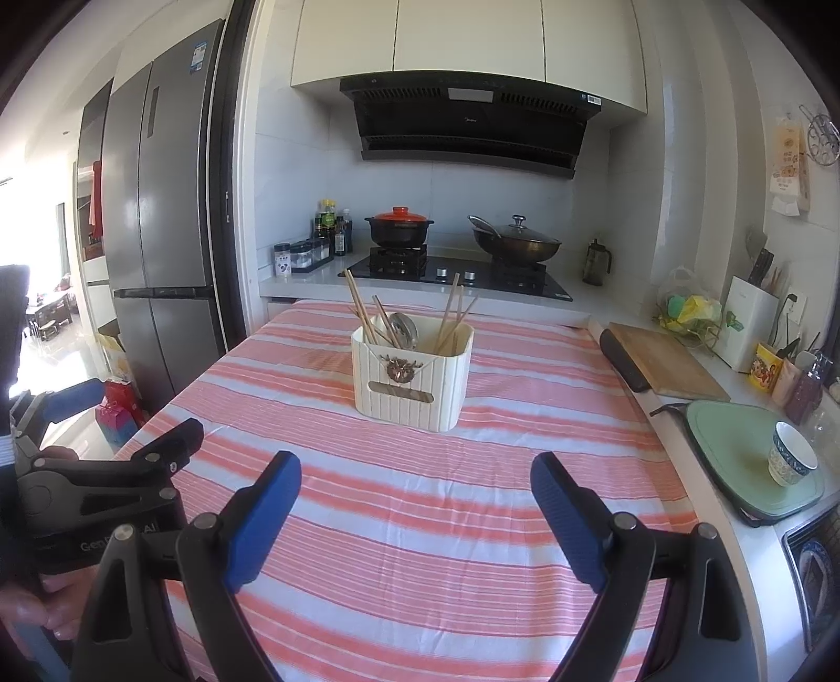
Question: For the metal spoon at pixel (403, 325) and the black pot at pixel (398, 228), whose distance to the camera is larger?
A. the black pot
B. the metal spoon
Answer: A

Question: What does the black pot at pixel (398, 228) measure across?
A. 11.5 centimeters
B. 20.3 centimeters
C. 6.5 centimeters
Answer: B

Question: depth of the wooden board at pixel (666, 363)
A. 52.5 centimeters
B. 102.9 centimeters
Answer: A

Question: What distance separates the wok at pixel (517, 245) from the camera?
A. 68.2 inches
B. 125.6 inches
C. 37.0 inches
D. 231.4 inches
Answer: C

